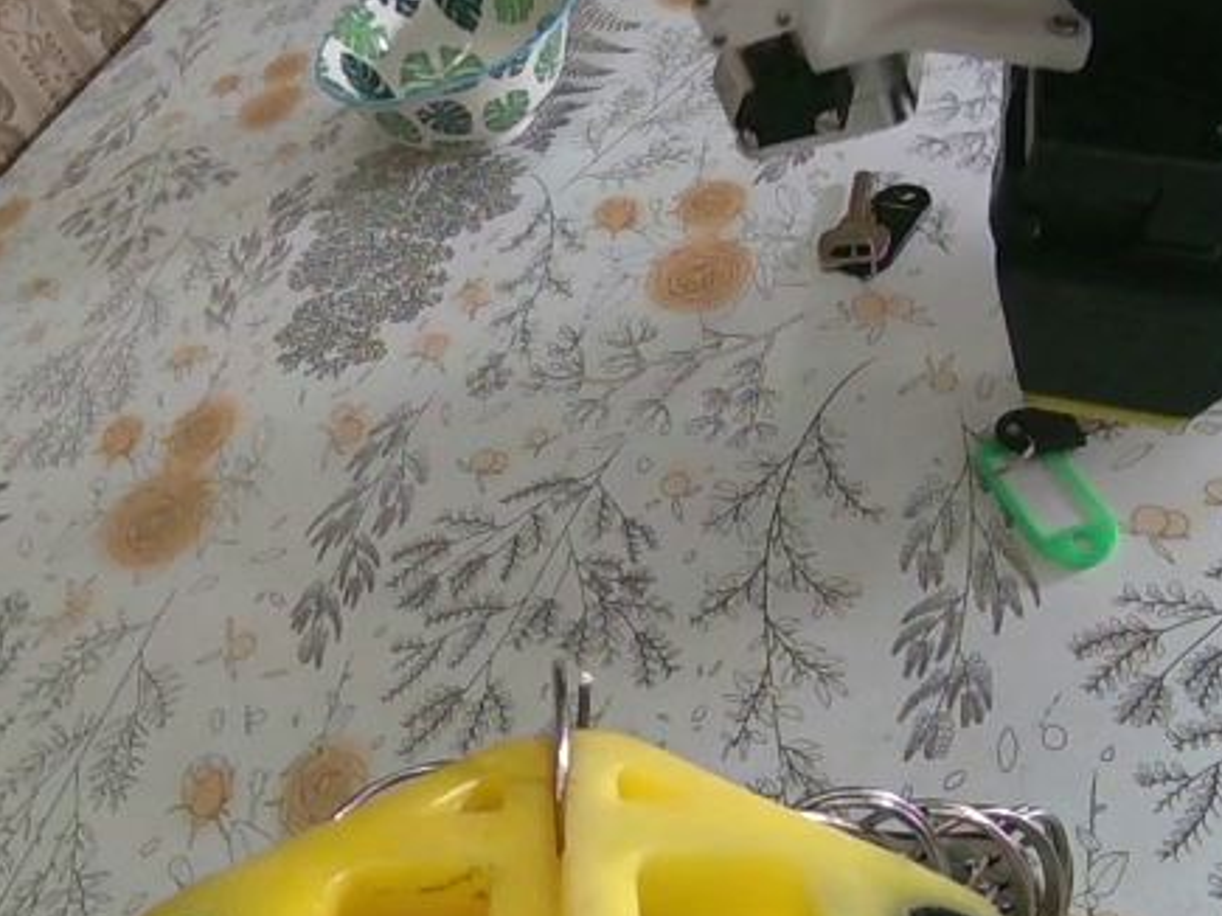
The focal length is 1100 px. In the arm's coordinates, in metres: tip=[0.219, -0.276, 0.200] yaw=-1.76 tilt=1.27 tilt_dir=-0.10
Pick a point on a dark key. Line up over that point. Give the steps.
Dark key: at (866, 229)
Spot straight below the gripper: below the image
Offset right in the image ≈ 0.066 m
Offset up in the image ≈ 0.278 m
Image right, in the arm's axes = (cos(yaw), sin(yaw)) = (cos(-1.76), sin(-1.76)) = (-0.188, -0.982)
Image up, in the arm's axes = (-sin(yaw), cos(yaw)) = (0.982, -0.188)
Move = offset right × image right + offset up × image up = 0.066 × (-0.188, -0.982) + 0.278 × (0.982, -0.188) = (0.261, -0.117) m
New position = tip + move = (0.219, -0.276) + (0.261, -0.117) = (0.480, -0.393) m
Distance to move = √(0.261² + (-0.117)²) = 0.286 m
Lined up already (within 0.02 m)? 0.286 ≥ 0.02, so no
